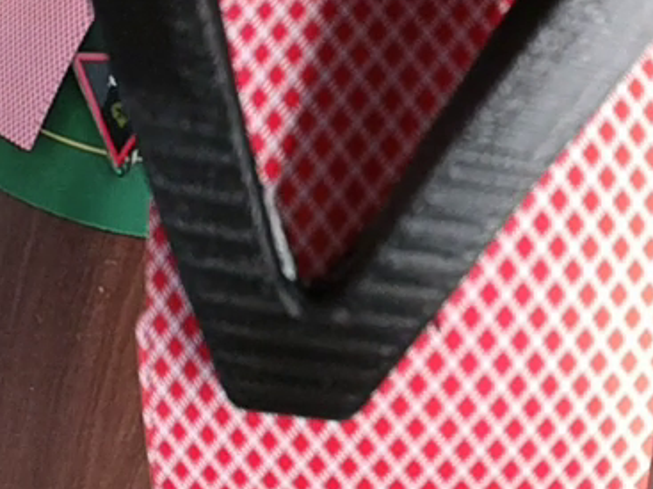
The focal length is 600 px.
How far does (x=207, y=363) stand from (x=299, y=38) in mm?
40

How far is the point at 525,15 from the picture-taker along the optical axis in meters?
0.047

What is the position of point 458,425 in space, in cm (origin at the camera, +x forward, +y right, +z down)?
(6.6, 1.5, 2.1)

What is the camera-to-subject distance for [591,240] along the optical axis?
0.206 ft

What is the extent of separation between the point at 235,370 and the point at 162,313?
13mm

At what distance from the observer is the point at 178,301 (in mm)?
70

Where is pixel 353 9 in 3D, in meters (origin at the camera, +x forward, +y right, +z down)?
(0.065, 0.003, -0.027)

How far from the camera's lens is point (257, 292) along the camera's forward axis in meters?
0.059

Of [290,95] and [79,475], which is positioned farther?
[79,475]

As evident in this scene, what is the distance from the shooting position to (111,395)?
0.289m

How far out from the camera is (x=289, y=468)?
69 millimetres

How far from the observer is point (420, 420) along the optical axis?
0.067 metres

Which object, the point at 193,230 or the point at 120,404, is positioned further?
the point at 120,404

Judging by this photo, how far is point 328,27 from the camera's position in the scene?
0.065m

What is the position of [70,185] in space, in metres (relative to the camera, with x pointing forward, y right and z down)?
(0.278, -0.127, -0.027)

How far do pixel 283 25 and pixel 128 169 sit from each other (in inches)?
9.05

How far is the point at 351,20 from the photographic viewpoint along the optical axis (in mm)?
65

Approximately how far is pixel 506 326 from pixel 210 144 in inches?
1.49

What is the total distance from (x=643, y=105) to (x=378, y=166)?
1.25 inches

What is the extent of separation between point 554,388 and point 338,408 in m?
0.025

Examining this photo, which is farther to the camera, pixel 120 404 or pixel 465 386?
pixel 120 404
